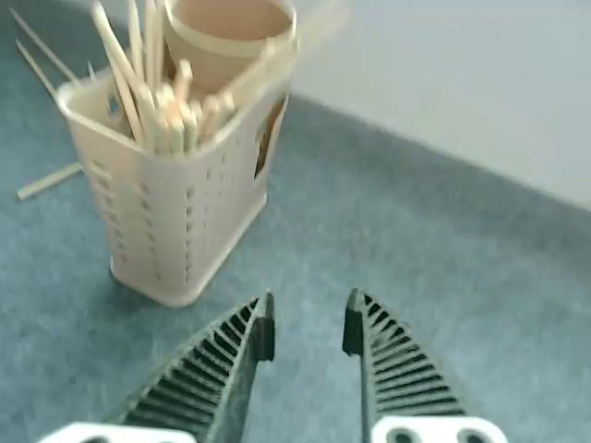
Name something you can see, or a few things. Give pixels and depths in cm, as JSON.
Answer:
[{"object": "basket", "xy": [181, 195], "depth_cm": 21.9}]

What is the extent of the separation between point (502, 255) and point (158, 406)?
392 mm

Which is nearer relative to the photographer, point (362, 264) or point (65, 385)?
point (65, 385)

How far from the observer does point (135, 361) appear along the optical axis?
277 millimetres

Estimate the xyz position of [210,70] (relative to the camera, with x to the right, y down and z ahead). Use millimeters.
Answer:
(-56, -89, 246)

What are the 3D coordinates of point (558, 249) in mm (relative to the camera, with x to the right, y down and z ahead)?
(258, 28, 428)

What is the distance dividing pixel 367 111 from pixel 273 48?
0.912ft

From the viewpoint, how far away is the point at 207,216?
0.263m

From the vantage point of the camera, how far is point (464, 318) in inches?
13.82

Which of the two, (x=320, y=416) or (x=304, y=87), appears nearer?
(x=320, y=416)

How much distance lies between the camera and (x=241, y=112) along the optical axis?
234 millimetres

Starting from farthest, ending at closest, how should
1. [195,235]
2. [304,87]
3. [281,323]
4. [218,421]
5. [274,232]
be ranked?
[304,87]
[274,232]
[281,323]
[195,235]
[218,421]

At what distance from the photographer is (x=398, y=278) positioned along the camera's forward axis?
362 millimetres

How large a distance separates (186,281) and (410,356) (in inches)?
8.62

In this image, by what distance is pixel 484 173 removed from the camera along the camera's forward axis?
48.1cm

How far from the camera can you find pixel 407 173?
17.84 inches

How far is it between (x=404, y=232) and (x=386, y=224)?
0.062 feet

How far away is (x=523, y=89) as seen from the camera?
16.38 inches
